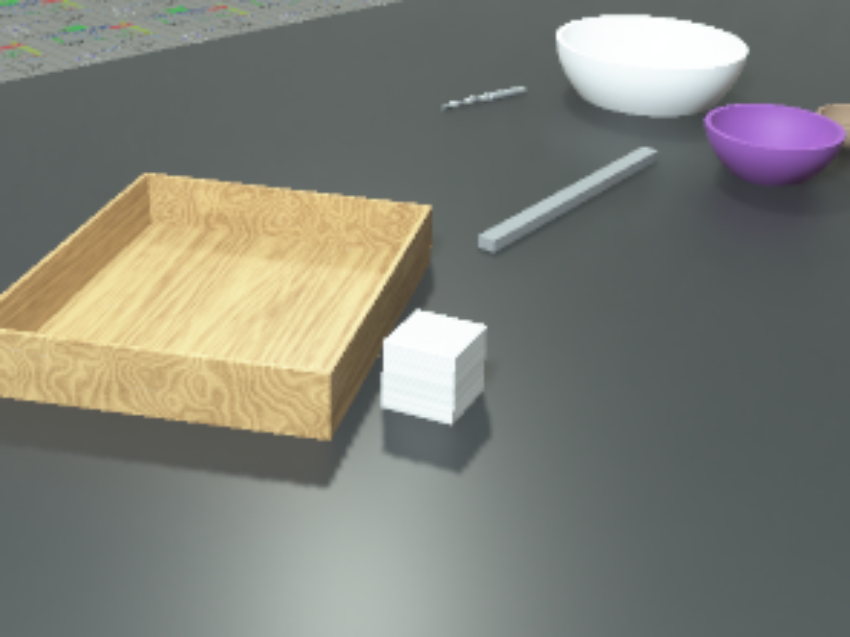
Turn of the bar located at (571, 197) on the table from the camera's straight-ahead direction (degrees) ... 36
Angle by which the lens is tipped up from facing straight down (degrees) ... 63
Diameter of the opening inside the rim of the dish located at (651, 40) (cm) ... 12.1
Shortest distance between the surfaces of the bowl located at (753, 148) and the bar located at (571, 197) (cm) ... 3.1
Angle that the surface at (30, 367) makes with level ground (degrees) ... 90
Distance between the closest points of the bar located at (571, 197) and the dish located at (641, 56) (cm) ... 6.6
